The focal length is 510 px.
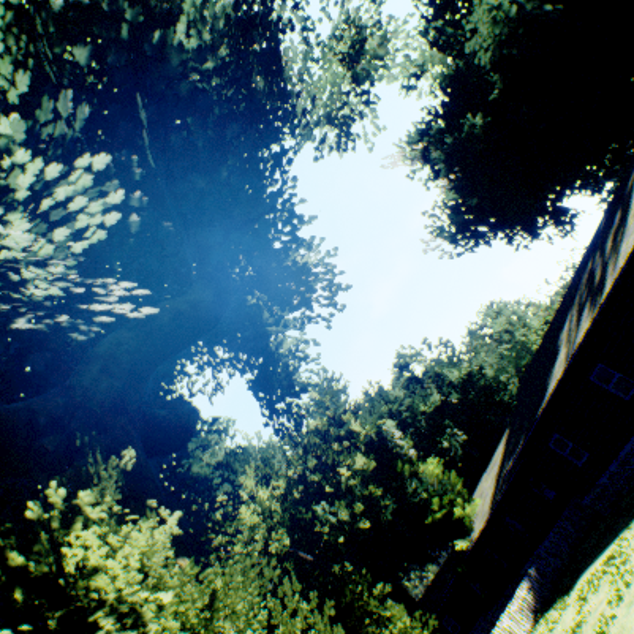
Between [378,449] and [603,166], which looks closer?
[603,166]

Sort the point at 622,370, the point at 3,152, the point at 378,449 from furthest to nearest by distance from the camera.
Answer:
1. the point at 378,449
2. the point at 622,370
3. the point at 3,152

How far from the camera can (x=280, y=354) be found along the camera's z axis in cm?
2818

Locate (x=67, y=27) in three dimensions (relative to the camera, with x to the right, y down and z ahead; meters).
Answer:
(-9.23, -10.69, 17.15)

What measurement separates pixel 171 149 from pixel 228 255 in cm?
427

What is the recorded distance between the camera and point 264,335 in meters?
28.8

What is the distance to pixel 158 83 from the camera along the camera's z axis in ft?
52.9

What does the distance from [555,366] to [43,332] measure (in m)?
21.5

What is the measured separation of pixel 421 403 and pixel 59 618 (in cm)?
4786

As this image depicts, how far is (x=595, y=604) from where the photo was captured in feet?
55.6

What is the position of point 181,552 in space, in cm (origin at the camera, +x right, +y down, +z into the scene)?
(-311, 524, 1167)

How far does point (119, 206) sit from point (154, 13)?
8752 mm

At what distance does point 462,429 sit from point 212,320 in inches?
1884

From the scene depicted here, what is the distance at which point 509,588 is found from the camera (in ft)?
137

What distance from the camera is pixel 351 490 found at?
1581 inches

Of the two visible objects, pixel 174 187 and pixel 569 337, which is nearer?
pixel 174 187

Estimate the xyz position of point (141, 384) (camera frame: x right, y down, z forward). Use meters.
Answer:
(-5.56, 2.08, 15.72)

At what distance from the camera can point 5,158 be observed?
8183 millimetres

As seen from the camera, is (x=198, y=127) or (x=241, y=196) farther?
(x=241, y=196)

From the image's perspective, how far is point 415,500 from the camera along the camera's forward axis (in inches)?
1662

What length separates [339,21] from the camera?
68.9 feet

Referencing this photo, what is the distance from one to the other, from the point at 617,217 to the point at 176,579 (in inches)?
875

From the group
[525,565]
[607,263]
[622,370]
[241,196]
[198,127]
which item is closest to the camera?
[198,127]
